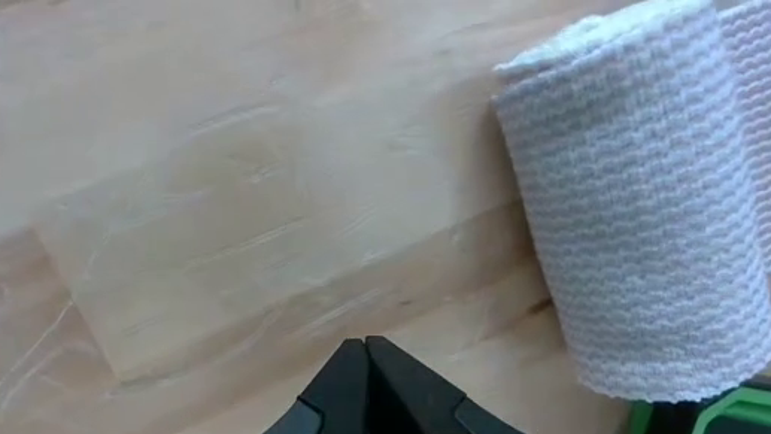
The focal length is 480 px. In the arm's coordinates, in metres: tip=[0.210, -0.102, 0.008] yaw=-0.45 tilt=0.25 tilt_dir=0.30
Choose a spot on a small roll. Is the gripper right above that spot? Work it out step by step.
Small roll: at (640, 194)
Spot straight below the gripper: (342, 334)
Error right in the image ≈ 0.060 m
Error up in the image ≈ 0.037 m
Image right, in the arm's axes = (cos(yaw), sin(yaw)) = (cos(-0.45), sin(-0.45)) = (0.900, -0.435)
Image up, in the arm's axes = (-sin(yaw), cos(yaw)) = (0.435, 0.900)
Move = error right × image right + error up × image up = 0.060 × (0.900, -0.435) + 0.037 × (0.435, 0.900) = (0.070, 0.007) m
New position = tip + move = (0.210, -0.102) + (0.070, 0.007) = (0.280, -0.095) m
Length of the move = √(0.070² + 0.007²) = 0.070 m
Lined up (within 0.02 m)? 0.070 ≥ 0.02, so no
